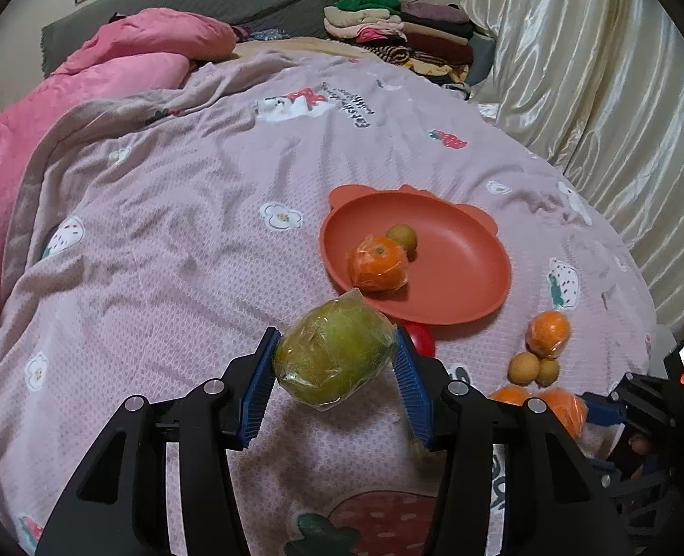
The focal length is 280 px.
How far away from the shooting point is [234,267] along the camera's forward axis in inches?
7.60

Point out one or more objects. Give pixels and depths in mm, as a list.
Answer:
- small yellow-green fruit (401,237): 215 mm
- plastic-wrapped green fruit (335,352): 94 mm
- orange plate (462,259): 230 mm

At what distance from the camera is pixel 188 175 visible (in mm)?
231

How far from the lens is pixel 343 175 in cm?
27.2

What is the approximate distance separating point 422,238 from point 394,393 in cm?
13.9

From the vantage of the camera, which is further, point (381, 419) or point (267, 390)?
point (381, 419)

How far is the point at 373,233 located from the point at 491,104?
147.8 cm

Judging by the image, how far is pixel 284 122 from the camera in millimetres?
339

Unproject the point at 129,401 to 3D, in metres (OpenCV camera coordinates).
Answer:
(-0.066, 0.040, 0.062)

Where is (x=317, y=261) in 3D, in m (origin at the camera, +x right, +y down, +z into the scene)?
(-0.018, -0.013, 0.209)

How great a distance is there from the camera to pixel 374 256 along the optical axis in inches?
7.38

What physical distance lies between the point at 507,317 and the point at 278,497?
0.684 feet

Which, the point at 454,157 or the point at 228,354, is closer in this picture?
the point at 228,354

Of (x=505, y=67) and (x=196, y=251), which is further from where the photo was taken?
(x=505, y=67)

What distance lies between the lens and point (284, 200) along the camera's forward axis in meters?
0.237

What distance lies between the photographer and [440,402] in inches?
2.94

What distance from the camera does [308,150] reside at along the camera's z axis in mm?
286

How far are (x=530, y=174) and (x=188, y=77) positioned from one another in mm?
866
